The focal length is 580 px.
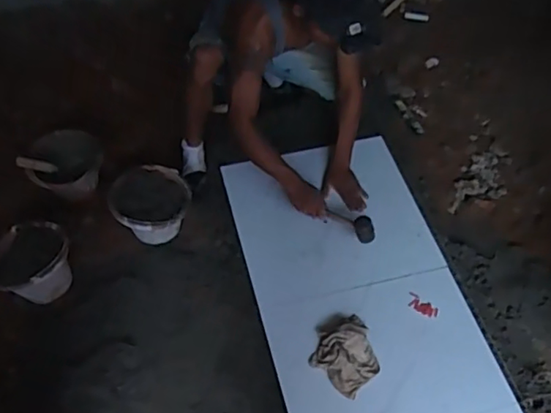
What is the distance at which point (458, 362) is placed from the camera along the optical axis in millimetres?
1509

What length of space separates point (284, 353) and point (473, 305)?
56.0cm

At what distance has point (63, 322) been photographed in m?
1.602

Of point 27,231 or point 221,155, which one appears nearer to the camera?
point 27,231

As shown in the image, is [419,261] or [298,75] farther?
[298,75]

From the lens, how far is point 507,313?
64.76 inches

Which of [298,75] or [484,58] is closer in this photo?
[298,75]

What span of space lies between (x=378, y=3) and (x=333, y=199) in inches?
47.70

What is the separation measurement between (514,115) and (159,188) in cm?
134.0

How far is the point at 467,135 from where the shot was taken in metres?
2.166

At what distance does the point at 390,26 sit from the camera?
2.515 meters

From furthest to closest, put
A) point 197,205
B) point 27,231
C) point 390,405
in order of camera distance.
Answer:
1. point 197,205
2. point 27,231
3. point 390,405

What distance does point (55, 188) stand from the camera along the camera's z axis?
178.2 cm

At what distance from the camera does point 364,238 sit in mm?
1686

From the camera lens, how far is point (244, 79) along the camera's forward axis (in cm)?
166.6

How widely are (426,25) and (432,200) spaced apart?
922mm

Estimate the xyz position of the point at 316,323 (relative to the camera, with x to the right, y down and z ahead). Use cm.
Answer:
(11.3, 32.9, 157.4)

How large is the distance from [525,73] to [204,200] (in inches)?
53.42

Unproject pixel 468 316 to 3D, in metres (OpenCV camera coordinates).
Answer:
(0.538, 0.311, 1.583)

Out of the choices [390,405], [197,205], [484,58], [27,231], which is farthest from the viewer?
[484,58]

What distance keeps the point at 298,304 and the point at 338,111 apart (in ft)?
2.067

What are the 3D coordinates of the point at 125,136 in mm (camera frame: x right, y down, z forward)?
(-550, -246, 2167)

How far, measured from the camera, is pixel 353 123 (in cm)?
184.0
